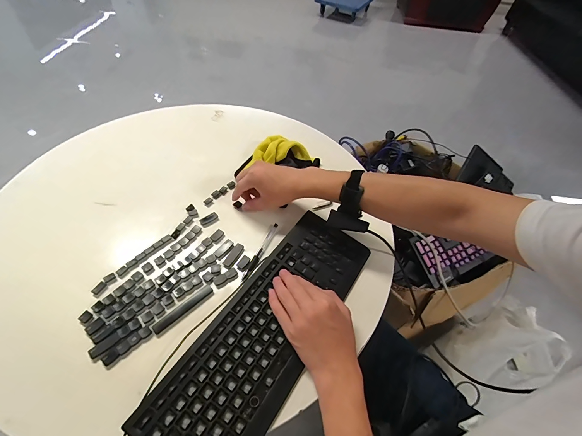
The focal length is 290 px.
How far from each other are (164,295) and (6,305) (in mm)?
245

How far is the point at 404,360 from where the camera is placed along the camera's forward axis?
0.55 meters

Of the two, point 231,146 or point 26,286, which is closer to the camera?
point 26,286

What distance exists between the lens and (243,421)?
0.36 meters

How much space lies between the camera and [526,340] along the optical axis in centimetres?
77.6

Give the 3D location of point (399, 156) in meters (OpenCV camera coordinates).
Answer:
(0.437, -0.248, 1.150)

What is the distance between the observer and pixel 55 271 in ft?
1.60

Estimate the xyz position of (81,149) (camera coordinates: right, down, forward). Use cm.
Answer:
(-47.5, -15.7, 64.9)

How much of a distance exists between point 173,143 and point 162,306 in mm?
416

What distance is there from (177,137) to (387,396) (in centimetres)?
73.4

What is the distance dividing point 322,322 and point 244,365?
125 millimetres

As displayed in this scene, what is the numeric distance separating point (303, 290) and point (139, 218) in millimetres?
362

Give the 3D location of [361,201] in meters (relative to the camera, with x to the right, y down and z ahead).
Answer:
(0.117, -0.027, 0.476)

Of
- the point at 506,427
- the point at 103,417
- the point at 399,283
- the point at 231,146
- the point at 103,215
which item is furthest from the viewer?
the point at 399,283

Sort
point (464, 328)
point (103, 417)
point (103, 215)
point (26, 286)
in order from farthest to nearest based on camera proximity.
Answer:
point (464, 328)
point (103, 215)
point (26, 286)
point (103, 417)

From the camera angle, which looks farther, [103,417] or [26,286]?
[26,286]

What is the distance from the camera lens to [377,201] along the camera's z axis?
1.495 ft

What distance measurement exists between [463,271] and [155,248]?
77.8 centimetres

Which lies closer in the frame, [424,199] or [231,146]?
[424,199]

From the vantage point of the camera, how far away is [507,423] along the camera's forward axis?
0.31 m

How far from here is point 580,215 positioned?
0.29m

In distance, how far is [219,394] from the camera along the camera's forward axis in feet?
1.22

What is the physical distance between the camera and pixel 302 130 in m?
0.78
